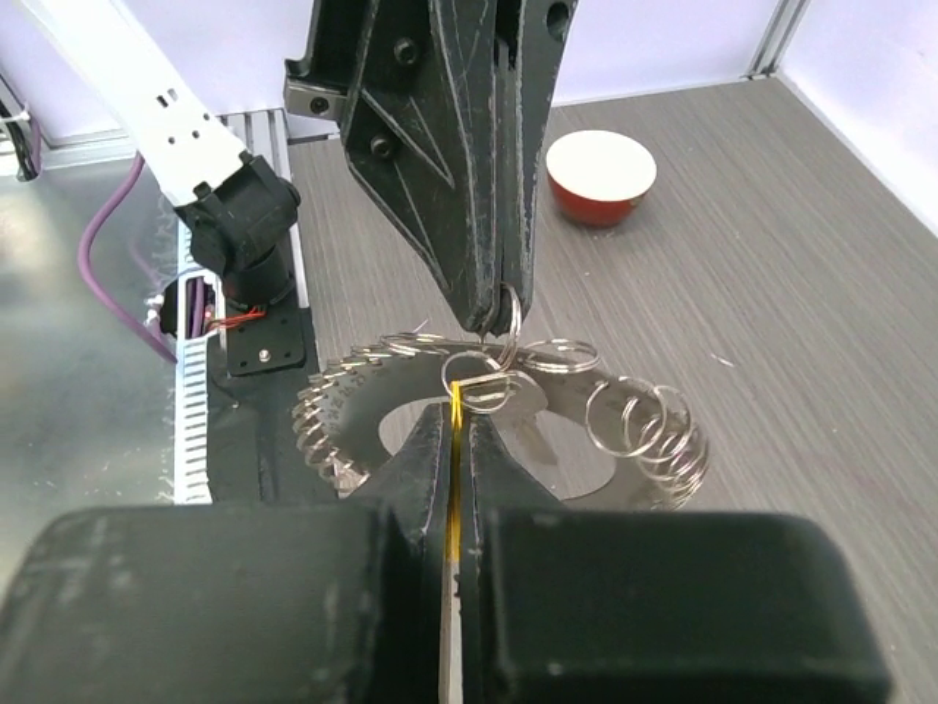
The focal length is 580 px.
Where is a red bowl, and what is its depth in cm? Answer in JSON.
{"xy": [601, 172], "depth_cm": 63.0}
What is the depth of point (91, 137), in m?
0.692
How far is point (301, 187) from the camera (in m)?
0.666
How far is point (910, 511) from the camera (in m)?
0.466
